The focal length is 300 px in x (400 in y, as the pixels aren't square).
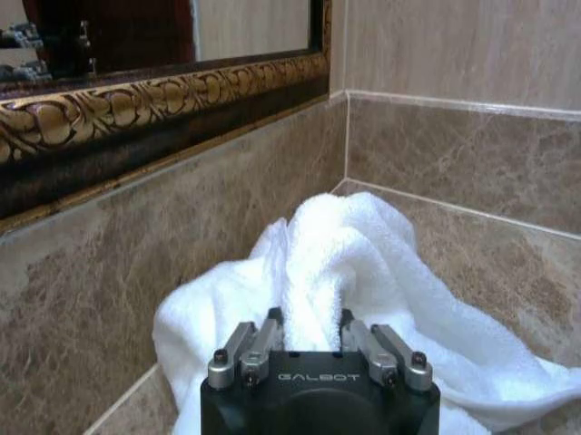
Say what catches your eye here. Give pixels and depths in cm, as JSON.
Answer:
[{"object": "towel", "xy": [354, 263], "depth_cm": 20.1}, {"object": "marble backsplash", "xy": [436, 154], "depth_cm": 46.8}]

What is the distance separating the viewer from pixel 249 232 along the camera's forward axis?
0.338 m

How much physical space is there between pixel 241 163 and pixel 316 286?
0.514 feet

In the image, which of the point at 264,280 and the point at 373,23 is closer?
the point at 264,280

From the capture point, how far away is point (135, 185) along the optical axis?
0.214 m

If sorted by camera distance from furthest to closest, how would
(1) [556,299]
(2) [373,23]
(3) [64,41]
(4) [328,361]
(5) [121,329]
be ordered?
(3) [64,41] → (2) [373,23] → (1) [556,299] → (5) [121,329] → (4) [328,361]

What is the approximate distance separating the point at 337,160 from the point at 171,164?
332 millimetres

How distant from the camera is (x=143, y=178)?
21.9 centimetres

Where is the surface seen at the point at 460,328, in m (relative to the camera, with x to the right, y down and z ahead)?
(0.124, 0.061, 0.220)

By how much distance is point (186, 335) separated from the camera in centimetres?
20.9

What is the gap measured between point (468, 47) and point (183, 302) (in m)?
0.451

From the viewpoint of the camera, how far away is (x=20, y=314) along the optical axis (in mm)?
169

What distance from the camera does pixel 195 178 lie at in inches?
10.26

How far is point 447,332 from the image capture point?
22.1 cm

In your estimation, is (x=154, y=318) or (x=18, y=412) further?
(x=154, y=318)

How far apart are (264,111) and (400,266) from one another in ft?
0.624

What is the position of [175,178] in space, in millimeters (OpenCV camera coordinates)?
(-97, -25, 242)

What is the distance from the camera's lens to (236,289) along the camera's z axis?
8.83 inches
